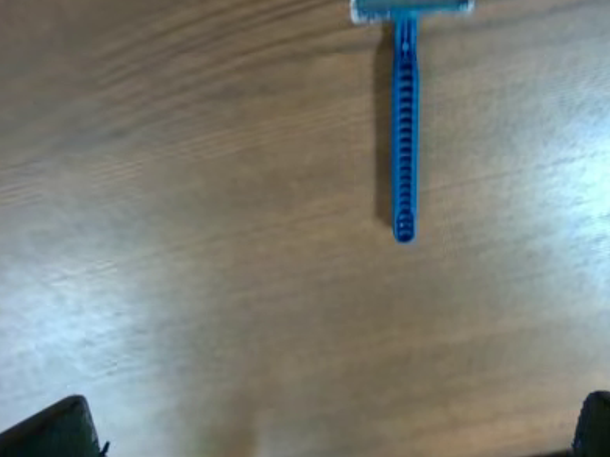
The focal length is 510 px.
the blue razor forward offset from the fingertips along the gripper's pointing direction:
128 millimeters
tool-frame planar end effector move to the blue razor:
Right: 20 millimeters and up: 70 millimeters
